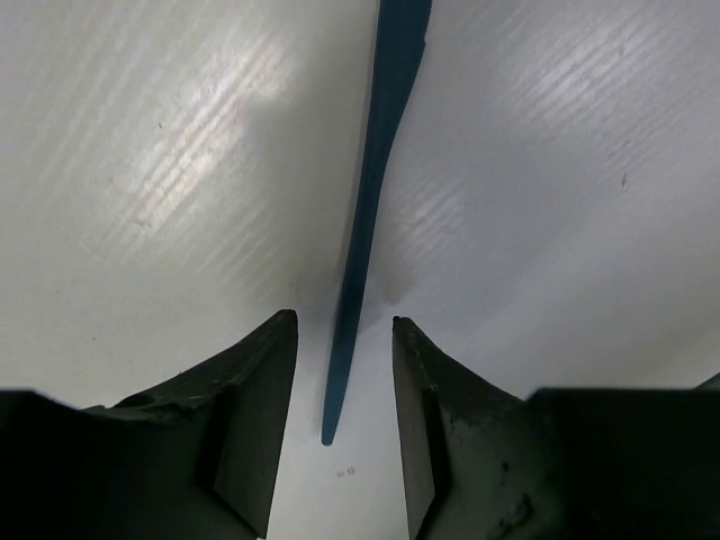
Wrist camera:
Query: camera to the point at 487,359 distance pls
Report lengths in cm.
Result: 17.7
Query: Depth estimate for the point at 635,275, please. Report lengths in cm.
Result: 16.4
Query: The point at 664,169 vs the point at 118,387: is the first one nearer the camera? Return a boolean.
Result: true
Query: farther from camera: the point at 143,102 than the point at 195,291? Return a boolean.
Result: false
Query: What is the distance between the point at 550,375 and the point at 118,387, measured point to point? Report lengths in cm.
Result: 17.4
Query: Please tell me the depth of the point at 550,375 as seen from the camera. Report lengths in cm.
Result: 18.4
Query: Please determine how far apart the point at 195,291 and the point at 635,275 are. Report lengths in cm.
Result: 16.1
